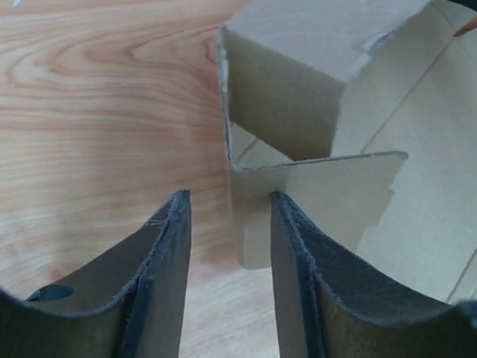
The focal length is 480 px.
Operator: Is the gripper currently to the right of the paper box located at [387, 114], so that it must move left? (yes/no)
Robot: no
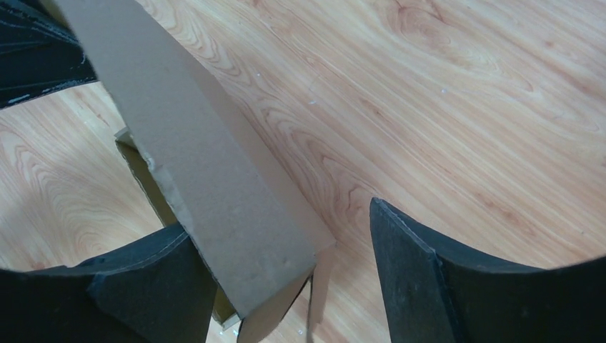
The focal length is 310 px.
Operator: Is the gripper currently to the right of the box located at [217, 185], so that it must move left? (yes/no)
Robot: yes
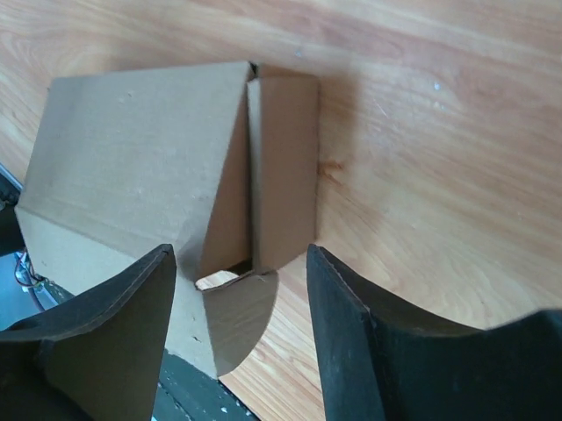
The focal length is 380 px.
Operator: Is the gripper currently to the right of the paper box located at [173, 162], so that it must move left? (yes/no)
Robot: yes
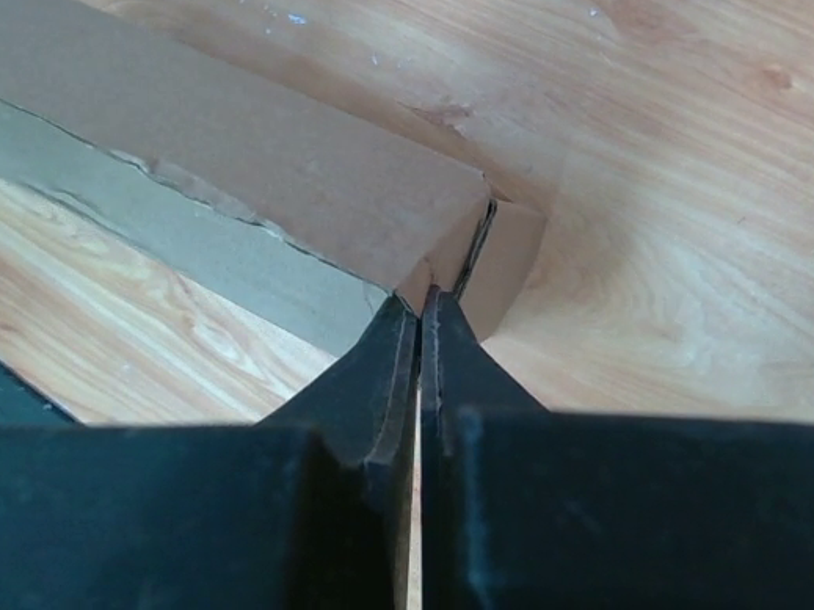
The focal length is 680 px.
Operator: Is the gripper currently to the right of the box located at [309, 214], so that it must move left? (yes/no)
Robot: yes
